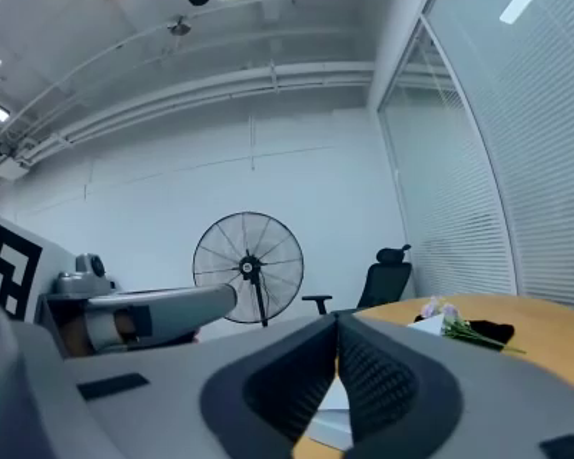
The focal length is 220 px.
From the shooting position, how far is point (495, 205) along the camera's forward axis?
0.64 meters

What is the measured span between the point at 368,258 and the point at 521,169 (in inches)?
58.38

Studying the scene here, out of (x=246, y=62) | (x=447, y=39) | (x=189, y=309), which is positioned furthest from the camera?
(x=246, y=62)

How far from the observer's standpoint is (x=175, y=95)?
1.90 m

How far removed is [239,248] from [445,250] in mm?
1421

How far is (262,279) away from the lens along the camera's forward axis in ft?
5.24

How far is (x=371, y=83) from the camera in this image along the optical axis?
1.82 meters

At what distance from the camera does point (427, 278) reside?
4.697 feet

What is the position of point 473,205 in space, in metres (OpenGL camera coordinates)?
(0.923, 0.107, -0.817)

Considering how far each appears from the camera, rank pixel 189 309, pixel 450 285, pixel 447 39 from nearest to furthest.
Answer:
pixel 189 309 → pixel 447 39 → pixel 450 285

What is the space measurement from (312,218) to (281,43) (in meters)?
2.08

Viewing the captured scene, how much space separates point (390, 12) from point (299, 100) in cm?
136.8

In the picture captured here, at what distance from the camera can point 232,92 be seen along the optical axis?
1937 millimetres

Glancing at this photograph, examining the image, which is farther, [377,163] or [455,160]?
[377,163]

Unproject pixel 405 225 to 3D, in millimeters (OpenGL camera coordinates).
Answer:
(1049, 24, -1720)

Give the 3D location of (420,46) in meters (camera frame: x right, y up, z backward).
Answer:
(0.792, 1.194, -0.917)

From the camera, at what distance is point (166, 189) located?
2340 mm

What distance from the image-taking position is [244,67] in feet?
6.88

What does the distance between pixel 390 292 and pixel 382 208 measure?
87.7 centimetres

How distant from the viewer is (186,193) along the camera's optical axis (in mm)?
2295

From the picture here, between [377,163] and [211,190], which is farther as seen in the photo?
[211,190]

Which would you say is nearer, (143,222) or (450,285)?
(450,285)

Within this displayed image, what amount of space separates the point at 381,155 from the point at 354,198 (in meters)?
0.57
